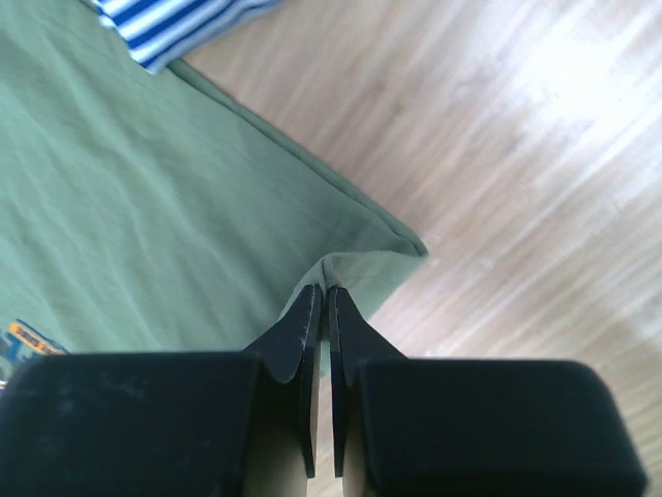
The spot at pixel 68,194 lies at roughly 9.8 in from the camera.
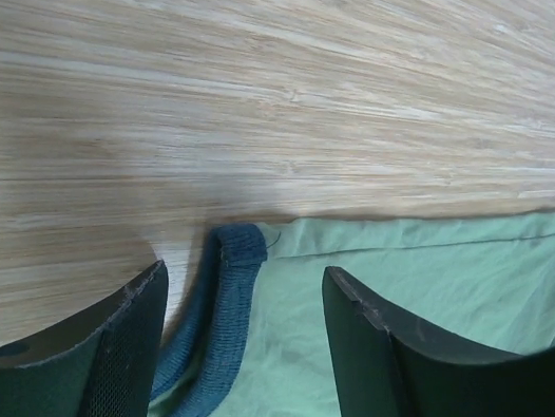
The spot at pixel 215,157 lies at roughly 6.0 in from the camera.
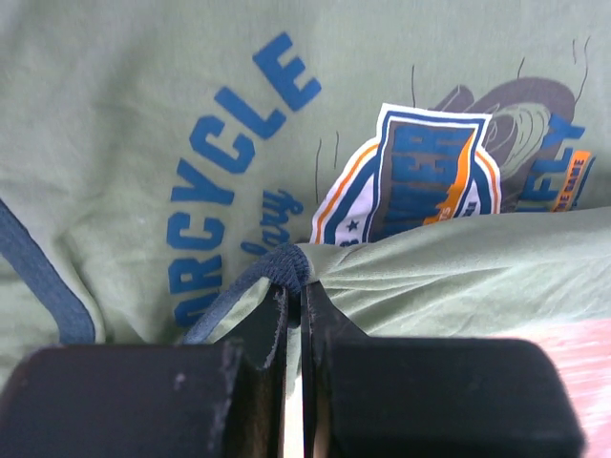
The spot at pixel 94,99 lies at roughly 5.7 in from the camera.
